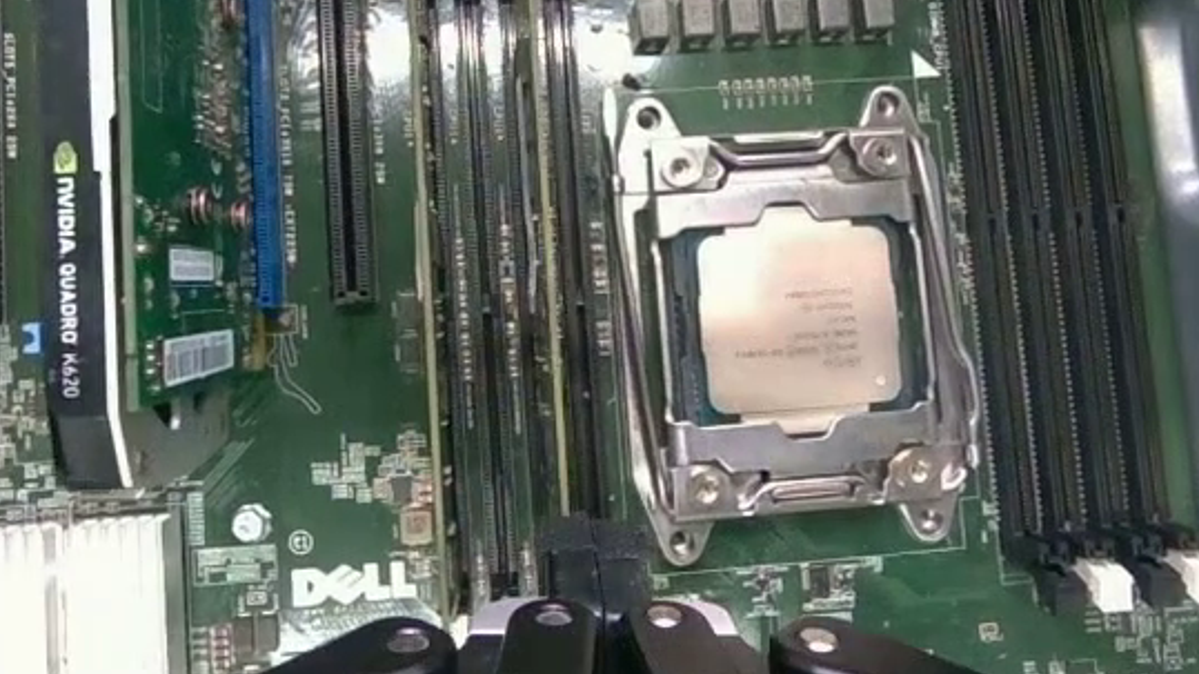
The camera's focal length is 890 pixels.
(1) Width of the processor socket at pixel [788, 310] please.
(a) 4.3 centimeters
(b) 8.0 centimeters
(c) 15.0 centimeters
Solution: (a) 4.3 centimeters
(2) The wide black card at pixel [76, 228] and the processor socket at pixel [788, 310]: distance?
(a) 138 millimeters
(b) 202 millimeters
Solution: (a) 138 millimeters
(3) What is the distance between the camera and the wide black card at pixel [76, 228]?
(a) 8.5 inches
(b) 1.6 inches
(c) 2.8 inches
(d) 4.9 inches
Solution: (d) 4.9 inches
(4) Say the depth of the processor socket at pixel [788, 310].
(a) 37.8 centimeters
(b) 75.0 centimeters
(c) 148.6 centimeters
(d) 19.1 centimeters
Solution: (d) 19.1 centimeters
